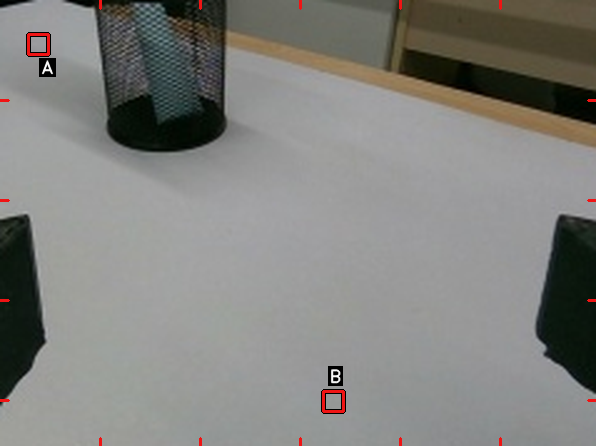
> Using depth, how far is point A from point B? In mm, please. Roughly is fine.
467
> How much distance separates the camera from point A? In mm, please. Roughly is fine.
498
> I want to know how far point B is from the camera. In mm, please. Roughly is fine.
197
